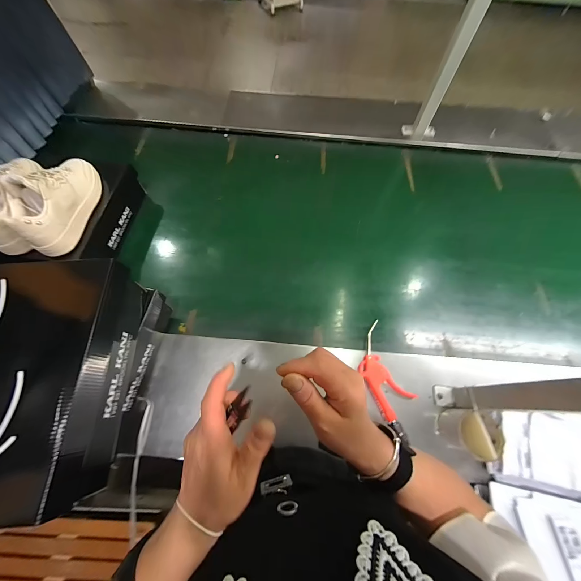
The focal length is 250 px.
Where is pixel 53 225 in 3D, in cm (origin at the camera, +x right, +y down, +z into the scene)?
(-48.2, -13.2, 50.6)

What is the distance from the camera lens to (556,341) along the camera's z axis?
626 mm

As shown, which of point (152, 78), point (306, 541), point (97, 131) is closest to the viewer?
point (306, 541)

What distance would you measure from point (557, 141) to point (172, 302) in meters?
1.360

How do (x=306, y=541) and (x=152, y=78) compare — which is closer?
(x=306, y=541)

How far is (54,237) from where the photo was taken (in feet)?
1.678

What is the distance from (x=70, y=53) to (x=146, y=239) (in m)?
0.680

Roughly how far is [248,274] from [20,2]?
3.081ft

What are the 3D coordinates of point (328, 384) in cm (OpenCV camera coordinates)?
(3.3, 8.2, 21.7)

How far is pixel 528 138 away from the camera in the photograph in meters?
0.897

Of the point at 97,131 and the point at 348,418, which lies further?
the point at 97,131

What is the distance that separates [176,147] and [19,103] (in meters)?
0.392

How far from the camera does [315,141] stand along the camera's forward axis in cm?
90.1

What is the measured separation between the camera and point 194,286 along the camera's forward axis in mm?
674

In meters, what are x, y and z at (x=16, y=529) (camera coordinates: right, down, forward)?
(-0.582, 0.508, 0.529)

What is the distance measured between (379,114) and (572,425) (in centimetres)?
102.2

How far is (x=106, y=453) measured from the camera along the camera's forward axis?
36.3 cm

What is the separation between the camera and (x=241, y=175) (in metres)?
0.803

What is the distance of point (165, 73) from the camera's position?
6.246 feet

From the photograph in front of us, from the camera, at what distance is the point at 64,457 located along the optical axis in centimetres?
28.4

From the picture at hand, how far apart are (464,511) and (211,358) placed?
1.557 feet

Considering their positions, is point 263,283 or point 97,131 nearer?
point 263,283

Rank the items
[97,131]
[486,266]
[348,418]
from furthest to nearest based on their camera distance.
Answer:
[97,131] → [486,266] → [348,418]
